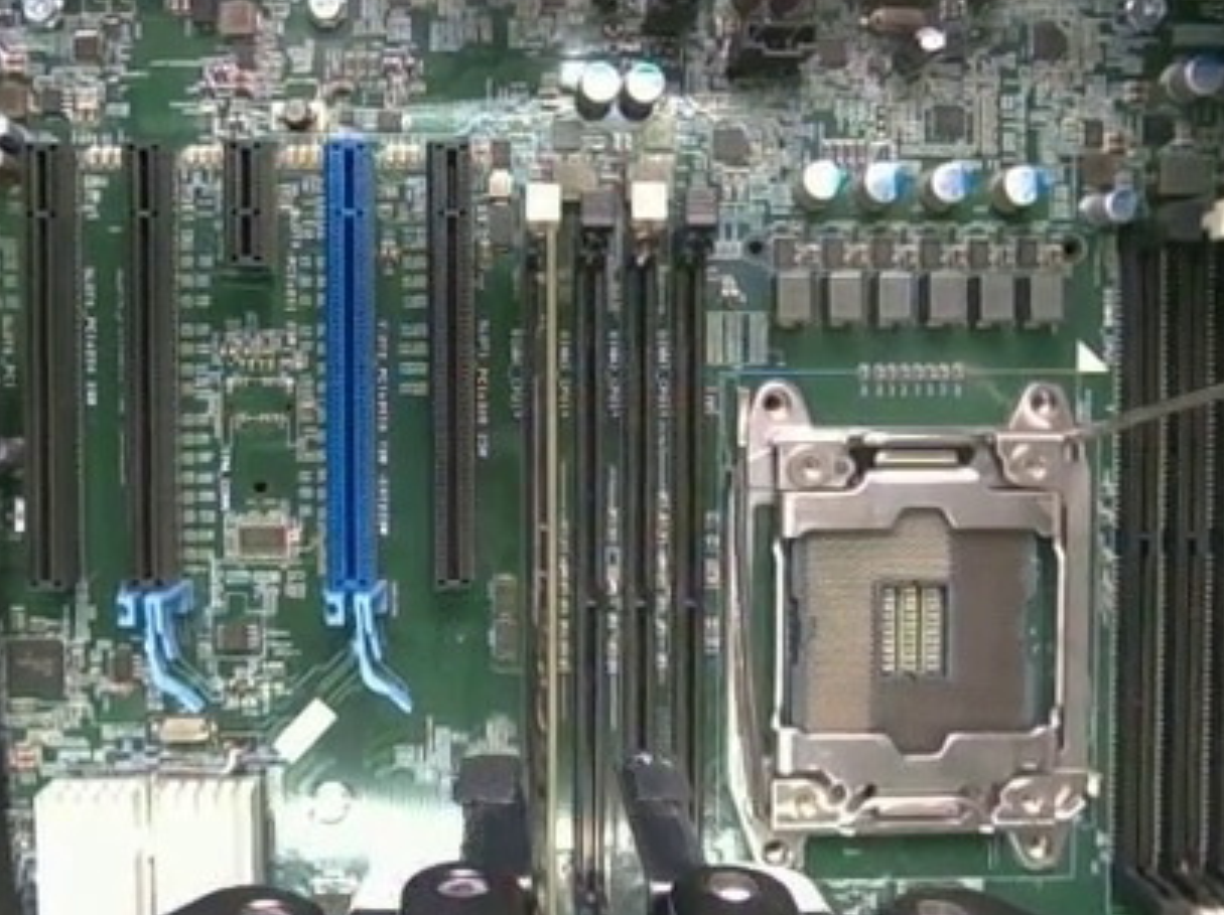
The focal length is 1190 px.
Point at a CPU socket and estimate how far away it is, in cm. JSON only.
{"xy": [908, 626], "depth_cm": 24.8}
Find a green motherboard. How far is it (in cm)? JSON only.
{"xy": [397, 339], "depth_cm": 24.8}
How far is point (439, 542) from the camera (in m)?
0.244
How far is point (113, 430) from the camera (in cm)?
24.8
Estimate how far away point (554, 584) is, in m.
0.247
